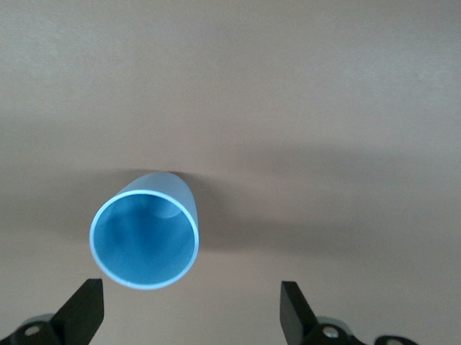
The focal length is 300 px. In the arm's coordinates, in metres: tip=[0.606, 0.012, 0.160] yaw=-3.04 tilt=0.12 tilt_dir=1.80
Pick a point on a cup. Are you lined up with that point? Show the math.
Cup: at (144, 234)
Spot straight below the gripper: (197, 237)
Gap right in the image ≈ -0.054 m
Gap up in the image ≈ -0.024 m
Image right, in the arm's axes = (cos(yaw), sin(yaw)) = (cos(-3.04), sin(-3.04)) = (-0.995, -0.101)
Image up, in the arm's axes = (-sin(yaw), cos(yaw)) = (0.101, -0.995)
Move = gap right × image right + gap up × image up = -0.054 × (-0.995, -0.101) + (-0.024) × (0.101, -0.995) = (0.051, 0.029) m
Target = tip + move = (0.606, 0.012) + (0.051, 0.029) = (0.657, 0.041) m
Distance to move = √(0.051² + 0.029²) = 0.059 m
Lined up (within 0.02 m)? 0.059 ≥ 0.02, so no
